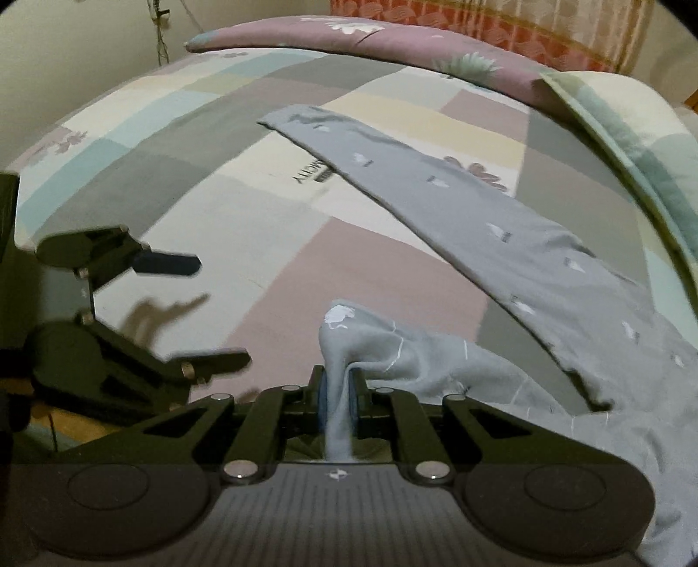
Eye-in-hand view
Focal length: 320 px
(1) From this vantage point, how far off is the point at (190, 43), in cm?
Solution: Approximately 90.9 cm
(2) What's the distance from my viewpoint to the point at (222, 234), in cm?
Solution: Approximately 30.5 cm
(3) So how far away from us is the point at (193, 357) in this picture, in cm?
Solution: Approximately 16.1 cm
(4) Where along the depth axis is the point at (481, 375), counting from the camera, in cm?
Solution: Approximately 17.0 cm
(5) What depth would a depth sensor at the camera report for the point at (254, 174), in cm?
Solution: Approximately 36.3 cm
(6) Looking at this photo, what's the depth of the point at (100, 316), in cm?
Solution: Approximately 24.8 cm
(7) How far is the point at (463, 224) from where the picture was taken, in cm?
Solution: Approximately 31.9 cm
